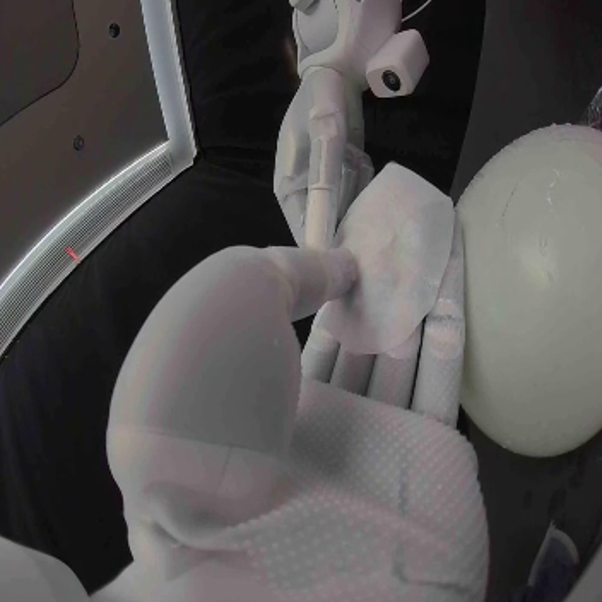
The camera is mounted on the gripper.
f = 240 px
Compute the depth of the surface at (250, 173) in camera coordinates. Approx. 127.6 cm.
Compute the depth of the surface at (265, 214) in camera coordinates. Approx. 105.1 cm.
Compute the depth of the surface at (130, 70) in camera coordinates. Approx. 81.0 cm.
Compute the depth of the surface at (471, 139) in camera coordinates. Approx. 41.3 cm.
